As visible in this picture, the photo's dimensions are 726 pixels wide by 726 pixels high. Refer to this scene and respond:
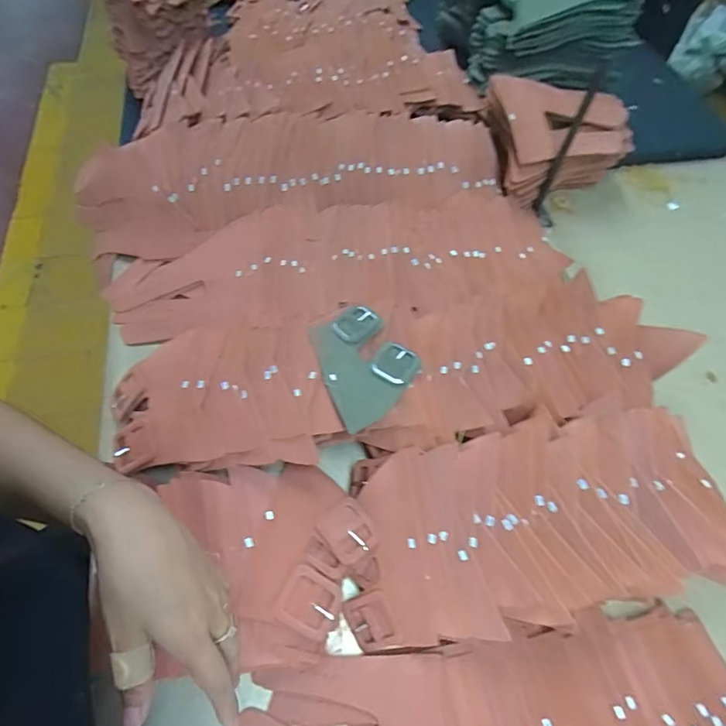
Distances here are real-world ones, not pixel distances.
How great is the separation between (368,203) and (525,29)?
0.315 meters

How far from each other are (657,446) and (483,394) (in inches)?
6.79

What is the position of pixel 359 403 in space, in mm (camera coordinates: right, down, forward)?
(-3, 39, 441)

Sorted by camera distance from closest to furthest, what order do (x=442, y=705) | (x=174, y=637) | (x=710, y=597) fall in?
(x=174, y=637) → (x=442, y=705) → (x=710, y=597)

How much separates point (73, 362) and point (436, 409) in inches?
50.26

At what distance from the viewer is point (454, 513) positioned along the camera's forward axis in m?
0.406

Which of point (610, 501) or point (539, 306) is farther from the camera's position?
point (539, 306)

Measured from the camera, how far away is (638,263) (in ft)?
2.125

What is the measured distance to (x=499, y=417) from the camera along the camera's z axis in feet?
1.463

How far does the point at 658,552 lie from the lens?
0.378m

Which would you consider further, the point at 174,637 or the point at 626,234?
the point at 626,234

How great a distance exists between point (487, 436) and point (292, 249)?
0.333 meters

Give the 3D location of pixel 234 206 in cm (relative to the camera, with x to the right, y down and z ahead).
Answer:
(-16.7, -20.3, 59.2)

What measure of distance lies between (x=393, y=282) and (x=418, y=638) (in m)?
0.368

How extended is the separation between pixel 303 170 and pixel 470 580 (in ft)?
1.753

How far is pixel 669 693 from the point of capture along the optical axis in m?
0.384

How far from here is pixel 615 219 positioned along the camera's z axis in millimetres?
685

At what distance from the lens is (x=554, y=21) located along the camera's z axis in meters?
0.613

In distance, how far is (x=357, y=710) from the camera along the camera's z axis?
38.1 centimetres

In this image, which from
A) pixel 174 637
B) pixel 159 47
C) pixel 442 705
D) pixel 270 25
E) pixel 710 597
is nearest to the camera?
pixel 174 637

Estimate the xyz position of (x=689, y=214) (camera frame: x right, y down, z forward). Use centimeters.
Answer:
(50.0, -22.7, 69.9)

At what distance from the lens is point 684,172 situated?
73.7cm

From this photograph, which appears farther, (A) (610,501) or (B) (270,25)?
(B) (270,25)
